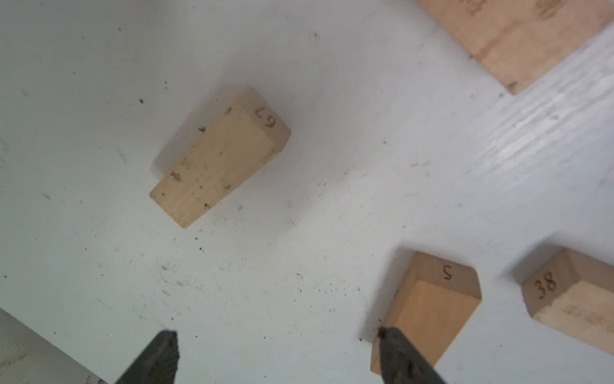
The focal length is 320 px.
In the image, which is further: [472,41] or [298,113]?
[298,113]

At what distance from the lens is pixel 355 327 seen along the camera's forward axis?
0.186 metres

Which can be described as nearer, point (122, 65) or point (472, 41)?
point (472, 41)

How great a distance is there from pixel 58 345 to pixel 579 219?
485 mm

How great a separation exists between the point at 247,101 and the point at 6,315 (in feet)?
1.629

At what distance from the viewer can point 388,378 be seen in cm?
9.5

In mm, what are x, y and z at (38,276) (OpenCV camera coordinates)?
(-249, 72, 282)

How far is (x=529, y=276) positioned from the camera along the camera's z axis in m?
0.135

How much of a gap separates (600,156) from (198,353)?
0.920 feet

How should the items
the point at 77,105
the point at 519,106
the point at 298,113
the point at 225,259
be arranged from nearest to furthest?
the point at 519,106, the point at 298,113, the point at 77,105, the point at 225,259

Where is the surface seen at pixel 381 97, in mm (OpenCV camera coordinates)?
(25, -30, 109)

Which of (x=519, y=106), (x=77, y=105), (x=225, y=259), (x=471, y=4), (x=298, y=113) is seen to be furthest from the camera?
(x=225, y=259)

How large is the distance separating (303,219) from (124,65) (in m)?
0.102

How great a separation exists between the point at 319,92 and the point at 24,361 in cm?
50.9

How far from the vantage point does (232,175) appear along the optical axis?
0.129 metres

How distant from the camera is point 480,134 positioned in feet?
0.352

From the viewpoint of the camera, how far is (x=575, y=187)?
0.110 m

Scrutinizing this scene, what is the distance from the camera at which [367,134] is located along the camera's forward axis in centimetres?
11.8

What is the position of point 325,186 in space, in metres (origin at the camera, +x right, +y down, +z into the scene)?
(0.007, -0.003, 0.136)

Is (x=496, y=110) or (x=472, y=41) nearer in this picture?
(x=472, y=41)

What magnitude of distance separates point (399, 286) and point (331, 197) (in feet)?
0.178

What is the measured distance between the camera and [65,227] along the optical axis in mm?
219

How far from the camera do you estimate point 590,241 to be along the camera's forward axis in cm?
12.0
